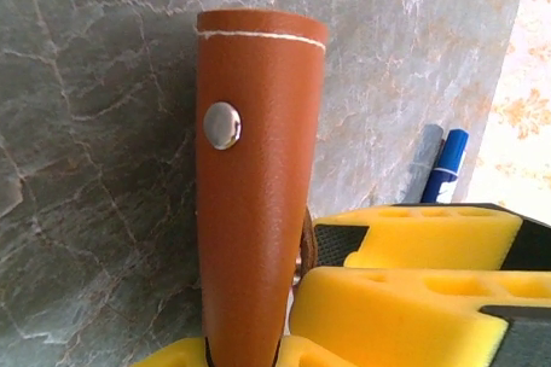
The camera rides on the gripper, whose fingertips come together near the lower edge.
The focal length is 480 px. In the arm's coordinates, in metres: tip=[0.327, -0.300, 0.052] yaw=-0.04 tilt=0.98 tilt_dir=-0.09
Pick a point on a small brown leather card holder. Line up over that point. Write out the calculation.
Small brown leather card holder: at (247, 236)
Going straight down, the gripper lands at: (108, 294)
Gap right in the picture ≈ -0.006 m (measured in the arm's xy plane; from this camera angle, the point appears right of the landing spot)
Gap up in the picture ≈ 0.037 m
Picture right, in the arm's axes = (cos(yaw), sin(yaw)) = (cos(-0.04), sin(-0.04)) = (0.999, -0.040)
Picture up, in the arm's axes = (-sin(yaw), cos(yaw)) = (0.040, 0.999)
Move = gap right * picture right + gap up * picture up = -0.006 * (0.999, -0.040) + 0.037 * (0.040, 0.999) = (-0.005, 0.037) m
Target = tip + move = (0.327, -0.300) + (-0.005, 0.037) = (0.322, -0.263) m
Distance to move = sqrt((-0.005)^2 + 0.037^2) = 0.037 m
Lined up before moving (within 0.02 m)? 0.037 >= 0.02, so no
